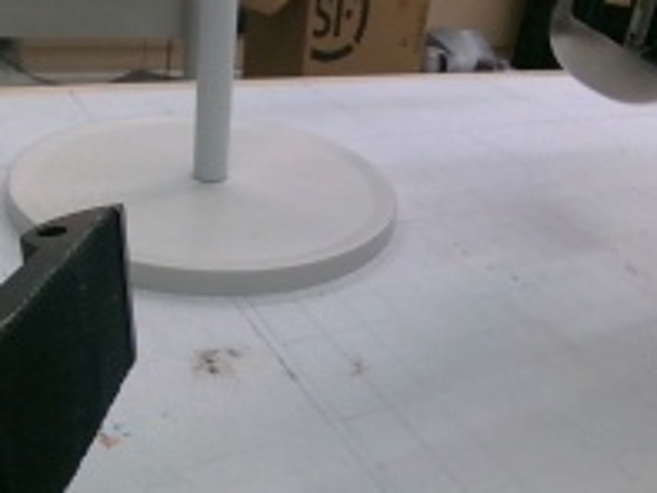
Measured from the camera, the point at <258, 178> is 41.3 centimetres away.
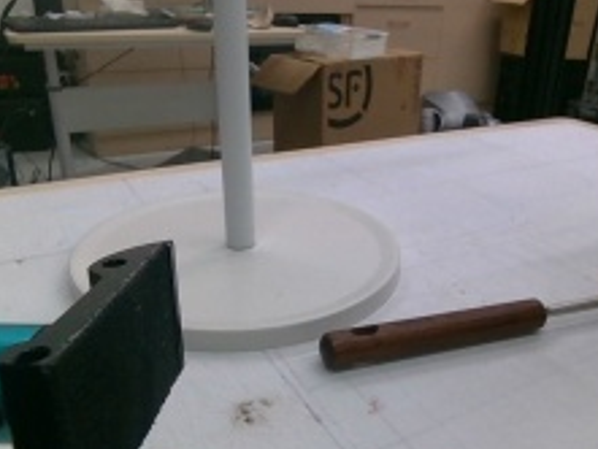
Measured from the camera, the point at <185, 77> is 272.5 centimetres away.
